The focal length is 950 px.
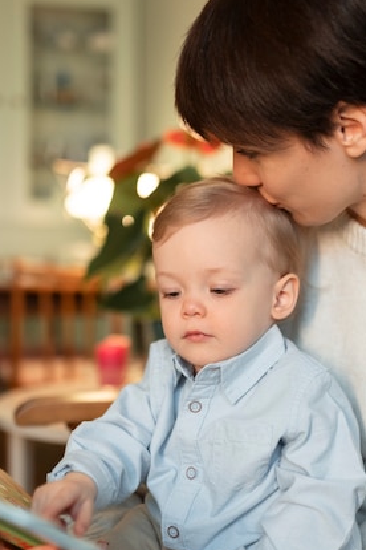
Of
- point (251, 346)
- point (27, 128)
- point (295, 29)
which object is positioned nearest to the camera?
point (295, 29)

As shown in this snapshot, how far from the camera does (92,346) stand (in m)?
3.95

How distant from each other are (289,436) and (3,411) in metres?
1.29

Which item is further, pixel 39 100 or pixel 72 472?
pixel 39 100

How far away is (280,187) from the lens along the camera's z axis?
3.63 ft

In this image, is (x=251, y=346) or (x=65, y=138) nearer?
(x=251, y=346)

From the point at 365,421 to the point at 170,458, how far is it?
247mm

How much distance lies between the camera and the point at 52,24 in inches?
196

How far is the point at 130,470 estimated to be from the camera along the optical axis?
117 centimetres

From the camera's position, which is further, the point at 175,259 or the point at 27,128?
the point at 27,128

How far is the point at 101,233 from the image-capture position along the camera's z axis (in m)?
2.90

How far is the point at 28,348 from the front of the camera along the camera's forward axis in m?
4.12

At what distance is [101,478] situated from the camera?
3.66 feet

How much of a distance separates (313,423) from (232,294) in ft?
0.61

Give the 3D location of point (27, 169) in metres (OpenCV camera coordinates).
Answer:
(-0.80, -0.54, 4.91)

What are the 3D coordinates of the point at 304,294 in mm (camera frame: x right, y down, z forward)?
(165, 26, 1282)

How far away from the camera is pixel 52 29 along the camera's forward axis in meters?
4.99

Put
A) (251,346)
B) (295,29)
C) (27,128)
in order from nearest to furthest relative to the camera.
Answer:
(295,29) < (251,346) < (27,128)

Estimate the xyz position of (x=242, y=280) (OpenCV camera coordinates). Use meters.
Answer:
(0.07, 0.01, 1.15)

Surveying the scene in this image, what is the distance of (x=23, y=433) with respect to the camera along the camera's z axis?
2.13 m

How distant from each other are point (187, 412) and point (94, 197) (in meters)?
1.74

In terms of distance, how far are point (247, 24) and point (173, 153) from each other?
129 inches

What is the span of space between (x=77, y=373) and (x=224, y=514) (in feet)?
7.27
